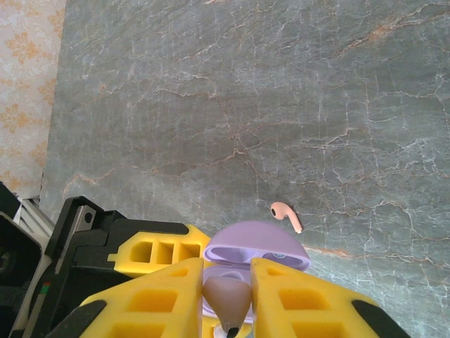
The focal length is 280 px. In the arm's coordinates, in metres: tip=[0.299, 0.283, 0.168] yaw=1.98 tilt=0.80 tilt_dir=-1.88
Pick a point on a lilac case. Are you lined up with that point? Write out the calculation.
Lilac case: at (244, 241)
Going straight down, the gripper lands at: (228, 270)
Offset right in the image ≈ -0.008 m (as if seen from straight overhead; perspective puts the point's pixel right of the landing spot)
Offset up in the image ≈ 0.004 m
Image right, in the arm's axes = (cos(yaw), sin(yaw)) = (cos(1.98), sin(1.98)) = (-0.398, 0.917)
Image up, in the arm's axes = (-sin(yaw), cos(yaw)) = (-0.917, -0.398)
Move = offset right · image right + offset up · image up = -0.008 · (-0.398, 0.917) + 0.004 · (-0.917, -0.398) = (0.000, -0.009) m
New position = tip + move = (0.299, 0.283) + (0.000, -0.009) = (0.299, 0.274) m
Length of the move = √(0.000² + (-0.009)²) = 0.009 m
Lined up (within 0.02 m)? 0.009 < 0.02, so yes
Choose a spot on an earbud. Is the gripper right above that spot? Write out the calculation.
Earbud: at (280, 209)
Going straight down, the gripper lands at: (228, 270)
Offset right in the image ≈ -0.050 m (as if seen from straight overhead; perspective puts the point's pixel right of the landing spot)
Offset up in the image ≈ 0.004 m
Image right, in the arm's axes = (cos(yaw), sin(yaw)) = (cos(1.98), sin(1.98)) = (-0.398, 0.917)
Image up, in the arm's axes = (-sin(yaw), cos(yaw)) = (-0.917, -0.398)
Move = offset right · image right + offset up · image up = -0.050 · (-0.398, 0.917) + 0.004 · (-0.917, -0.398) = (0.016, -0.047) m
New position = tip + move = (0.299, 0.283) + (0.016, -0.047) = (0.315, 0.236) m
Length of the move = √(0.016² + (-0.047)²) = 0.050 m
Lined up (within 0.02 m)? 0.050 ≥ 0.02, so no
